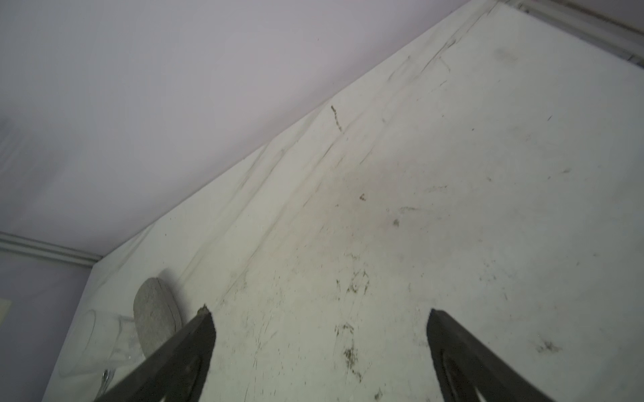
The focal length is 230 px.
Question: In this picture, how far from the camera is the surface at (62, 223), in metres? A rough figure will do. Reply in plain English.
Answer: The surface at (62, 223) is at a depth of 0.59 m.

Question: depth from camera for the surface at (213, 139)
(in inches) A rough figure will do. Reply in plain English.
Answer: From where the picture was taken, the surface at (213, 139) is about 19 in away.

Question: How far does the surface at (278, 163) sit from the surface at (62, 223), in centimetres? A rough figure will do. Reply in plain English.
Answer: Going straight from the surface at (62, 223) to the surface at (278, 163) covers 62 cm.

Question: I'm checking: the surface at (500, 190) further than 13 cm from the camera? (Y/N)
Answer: Y

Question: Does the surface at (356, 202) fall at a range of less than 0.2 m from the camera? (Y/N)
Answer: N

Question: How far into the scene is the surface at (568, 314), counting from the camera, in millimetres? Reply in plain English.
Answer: In camera coordinates, the surface at (568, 314) has a depth of 167 mm.

